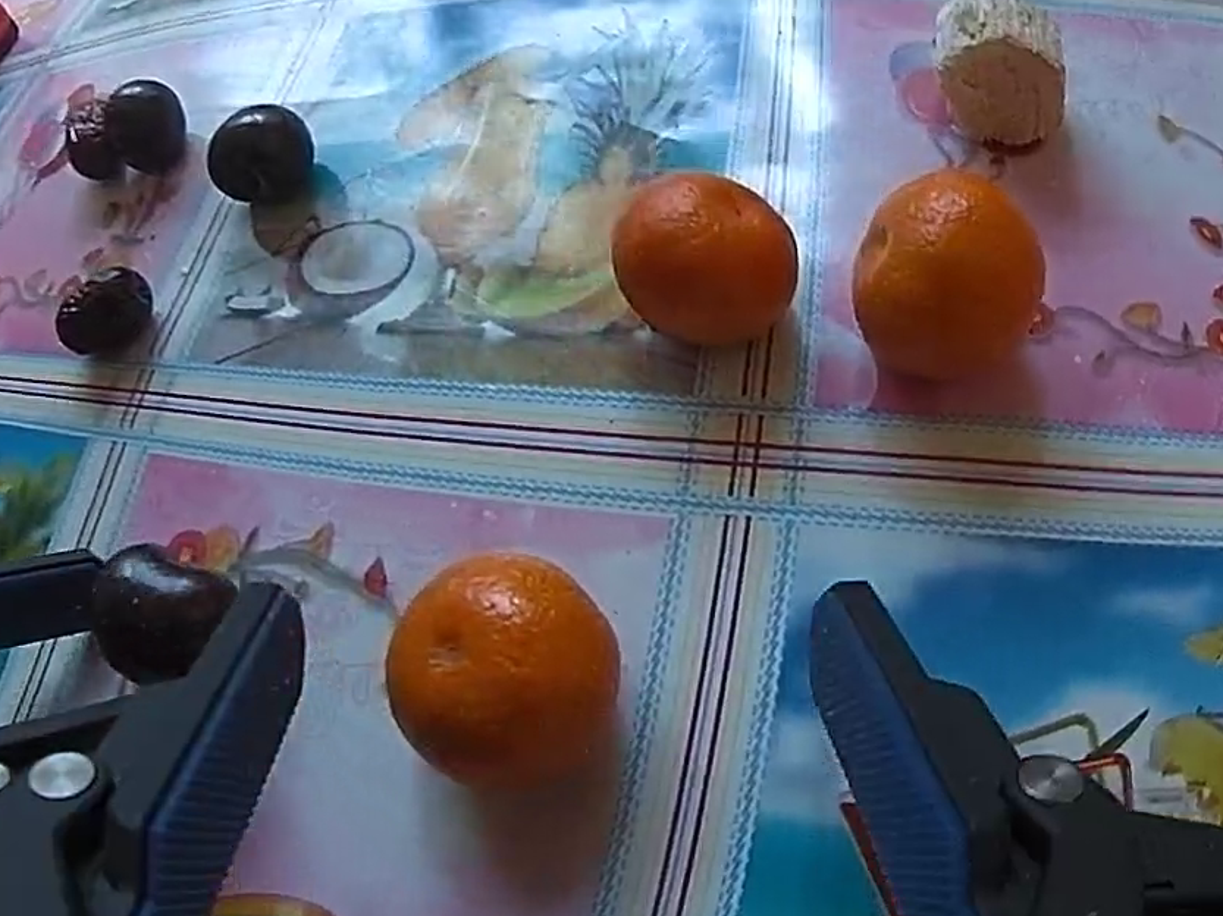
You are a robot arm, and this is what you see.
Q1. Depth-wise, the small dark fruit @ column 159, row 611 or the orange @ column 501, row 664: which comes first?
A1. The orange is nearer the lens.

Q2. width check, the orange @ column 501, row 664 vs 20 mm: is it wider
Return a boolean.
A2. True

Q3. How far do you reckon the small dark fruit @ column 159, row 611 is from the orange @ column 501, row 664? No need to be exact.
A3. About 7 cm.

